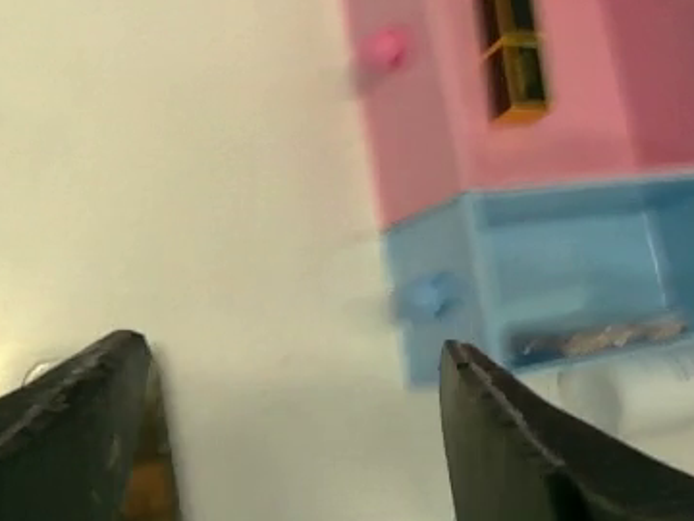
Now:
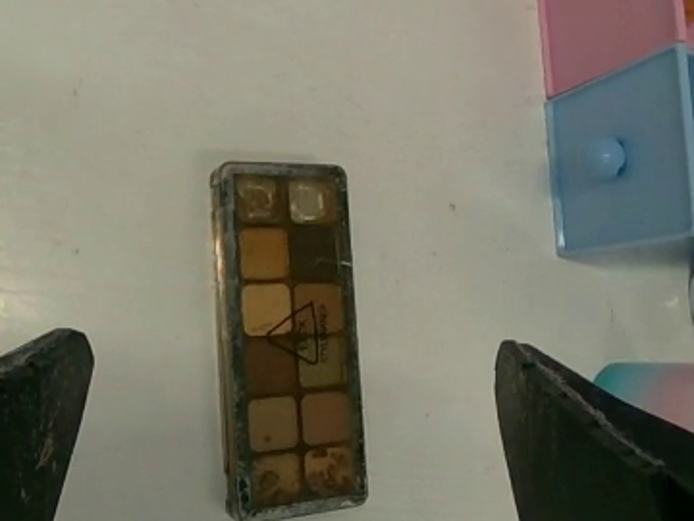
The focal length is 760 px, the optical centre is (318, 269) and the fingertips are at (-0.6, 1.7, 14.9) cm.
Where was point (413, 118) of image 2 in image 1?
[239, 278]
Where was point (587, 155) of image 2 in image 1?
[410, 296]
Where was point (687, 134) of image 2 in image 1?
[480, 283]
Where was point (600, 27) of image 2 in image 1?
[410, 167]
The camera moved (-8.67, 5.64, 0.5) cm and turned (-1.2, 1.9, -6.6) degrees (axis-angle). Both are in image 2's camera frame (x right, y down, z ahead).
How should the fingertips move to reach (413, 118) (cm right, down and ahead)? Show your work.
In image 1: (239, 278)
Lens distortion: small
With the camera's turn undone = (239, 278) rotated by (1.2, -1.9, 6.6) degrees = (214, 251)
Shift in x = 214 − 413 = -199 px
Pixels from centre = 214 − 318 = -104 px
Depth = (focal length × move right − pixels from centre × move ahead) ÷ shift = (760 × (-8.67) − (-104) × 0.5) ÷ (-199) = (-6589.2 − (-52)) ÷ (-199) = -6537.2 ÷ (-199) = 32.9 cm
Right of the camera = (x − centre x) × depth ÷ focal length = (413 − 318) × 32.9 ÷ 760 = 4.1 cm
Down from the camera = (y − centre y) × depth ÷ focal length = (118 − 269) × 32.9 ÷ 760 = -6.5 cm
From the fingertips = (right, down, depth) − fingertips = (4.1, -6.5, 32.9) − (-0.6, 1.7, 14.9) = (4.7, -8.2, 18.0) cm
Between the fingers? no
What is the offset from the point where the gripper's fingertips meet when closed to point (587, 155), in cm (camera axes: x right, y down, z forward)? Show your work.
In image 1: (410, 296)
Lens distortion: small
With the camera's turn undone = (410, 296) rotated by (1.2, -1.9, 6.6) degrees = (382, 289)
Shift in x = 382 − 587 = -205 px
Pixels from centre = 382 − 318 = 64 px
Depth = (focal length × move right − pixels from centre × move ahead) ÷ shift = (760 × (-8.67) − 64 × 0.5) ÷ (-205) = (-6589.2 − 32) ÷ (-205) = -6621.2 ÷ (-205) = 32.3 cm
Right of the camera = (x − centre x) × depth ÷ focal length = (587 − 318) × 32.3 ÷ 760 = 11.4 cm
Down from the camera = (y − centre y) × depth ÷ focal length = (155 − 269) × 32.3 ÷ 760 = -4.8 cm
From the fingertips = (right, down, depth) − fingertips = (11.4, -4.8, 32.3) − (-0.6, 1.7, 14.9) = (12.0, -6.5, 17.4) cm
Between the fingers? no
